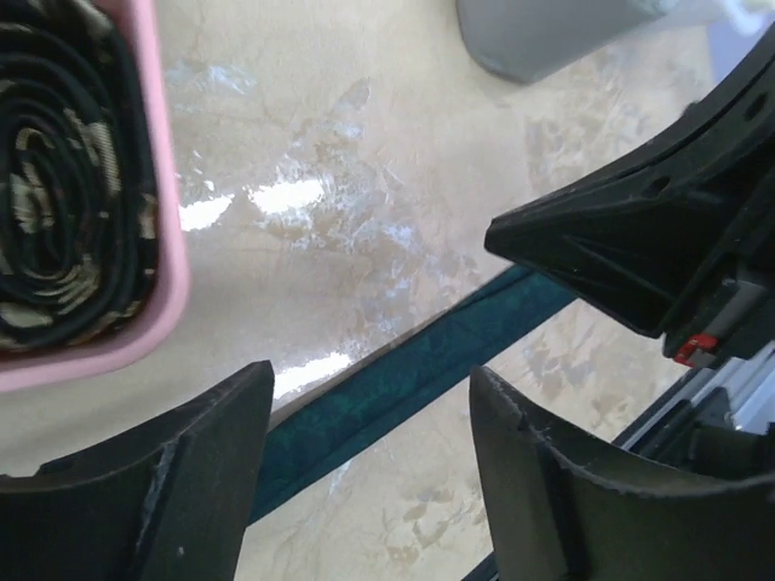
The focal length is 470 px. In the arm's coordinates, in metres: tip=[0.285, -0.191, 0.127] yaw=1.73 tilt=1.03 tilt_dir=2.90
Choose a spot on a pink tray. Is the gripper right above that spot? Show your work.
Pink tray: pixel (130, 345)
Where the gripper would land: (253, 352)
Offset right in the image ≈ -0.064 m
Offset up in the image ≈ 0.008 m
Image right, in the arm's axes = (cos(yaw), sin(yaw)) = (cos(1.73), sin(1.73)) = (-0.159, 0.987)
Image up, in the arm's axes = (-sin(yaw), cos(yaw)) = (-0.987, -0.159)
Move = offset right * image right + offset up * image up = -0.064 * (-0.159, 0.987) + 0.008 * (-0.987, -0.159) = (0.002, -0.064) m
Target = tip + move = (0.285, -0.191) + (0.002, -0.064) = (0.287, -0.255) m
Length of the move = sqrt(0.002^2 + (-0.064)^2) = 0.064 m
Lined up (within 0.02 m)? 0.064 >= 0.02, so no
